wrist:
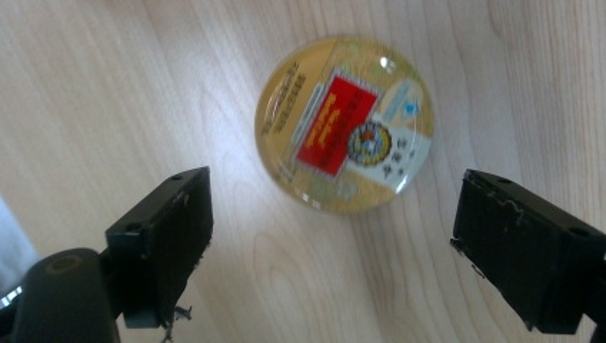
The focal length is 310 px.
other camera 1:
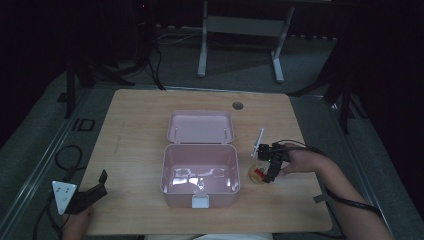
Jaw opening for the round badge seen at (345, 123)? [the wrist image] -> 6.8 centimetres.
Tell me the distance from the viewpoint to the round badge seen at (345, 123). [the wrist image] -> 11.9 centimetres.
